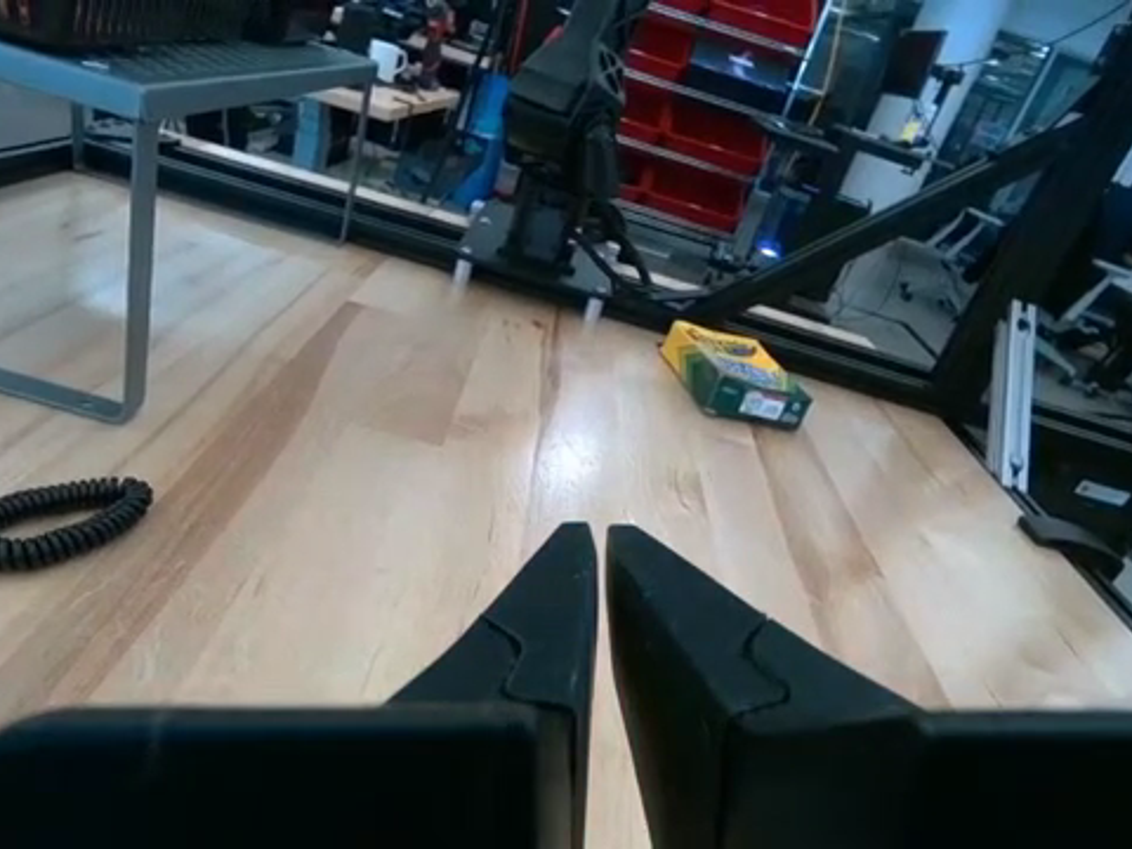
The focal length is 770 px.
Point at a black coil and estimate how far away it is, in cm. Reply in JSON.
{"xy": [119, 498], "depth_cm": 27.3}
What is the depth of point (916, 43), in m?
3.325
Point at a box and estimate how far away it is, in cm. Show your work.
Pixel: (732, 376)
Opposite edges: (665, 359), (809, 397)
Span in the image = √((809 − 665)² + (397 − 359)²) = 149 px
Physical span ≈ 10.4 cm
Depth = focal length × physical span / span in the image = 770 × 10.4 / 149 = 53.7 cm
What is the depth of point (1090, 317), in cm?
388.9
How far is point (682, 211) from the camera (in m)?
3.914
